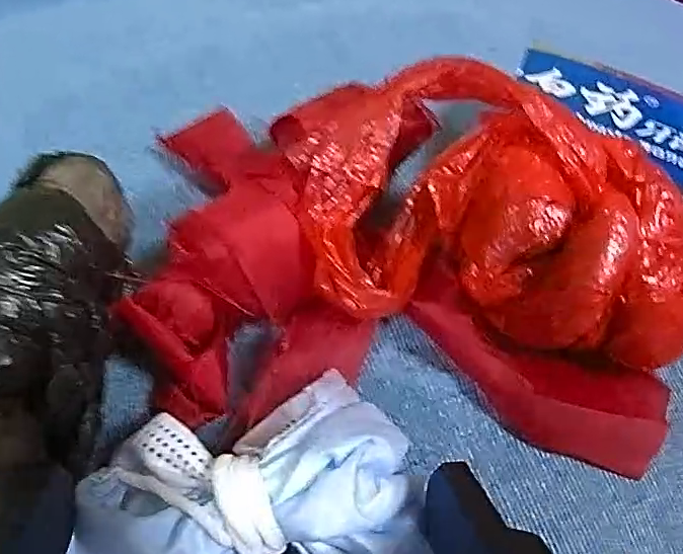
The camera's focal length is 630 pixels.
Q: Give me the depth of the point at (x=561, y=516). Tell me briefly.
A: 0.14 meters from the camera.
Q: Which one is more in the foreground, the point at (x=224, y=206) or the point at (x=482, y=49)? Answer in a sentence.
A: That would be the point at (x=224, y=206).
Q: am i right that the point at (x=96, y=431) is further from camera than the point at (x=343, y=539)
Yes or no?
A: Yes
